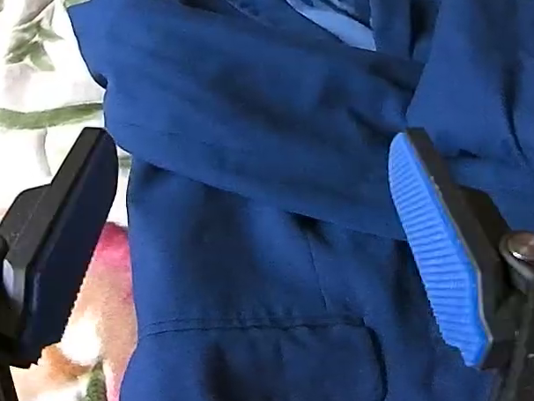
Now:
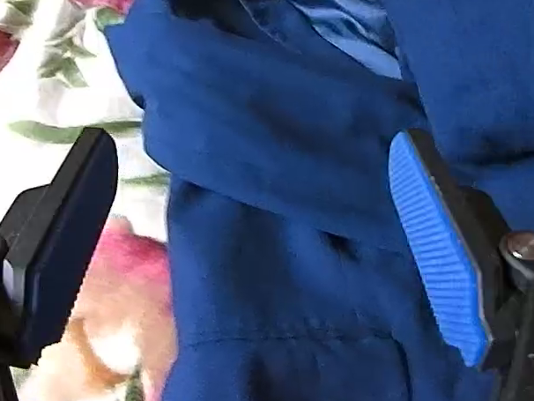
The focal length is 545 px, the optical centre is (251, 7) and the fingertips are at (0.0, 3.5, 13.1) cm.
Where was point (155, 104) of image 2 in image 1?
[116, 84]
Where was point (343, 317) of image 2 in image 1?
[311, 304]
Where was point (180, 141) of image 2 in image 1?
[142, 121]
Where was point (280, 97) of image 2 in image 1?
[248, 73]
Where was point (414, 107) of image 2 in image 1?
[391, 82]
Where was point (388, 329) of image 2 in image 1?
[360, 316]
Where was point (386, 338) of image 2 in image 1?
[358, 327]
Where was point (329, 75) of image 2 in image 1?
[299, 48]
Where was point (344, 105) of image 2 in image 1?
[315, 79]
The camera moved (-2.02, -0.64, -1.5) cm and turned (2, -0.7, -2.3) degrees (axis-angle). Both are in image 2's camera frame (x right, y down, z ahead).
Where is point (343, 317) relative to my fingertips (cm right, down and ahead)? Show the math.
In image 1: (311, 304)
Lens distortion: too large to triangulate
Depth: about 23.4 cm
Right of the camera: about 4.5 cm
Down from the camera: about 15.2 cm
Offset = (right, down, depth) - fingertips = (4.5, 15.2, 23.4) - (0.0, 3.5, 13.1) = (4.5, 11.7, 10.3) cm
Is that point where the fingertips would close? no
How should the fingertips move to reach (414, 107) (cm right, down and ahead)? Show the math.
In image 1: (391, 82)
Lens distortion: too large to triangulate
Depth: about 35.0 cm
Right of the camera: about 10.9 cm
Down from the camera: about 6.7 cm
Offset = (right, down, depth) - fingertips = (10.9, 6.7, 35.0) - (0.0, 3.5, 13.1) = (10.9, 3.2, 21.9) cm
Is that point where the fingertips would close? no
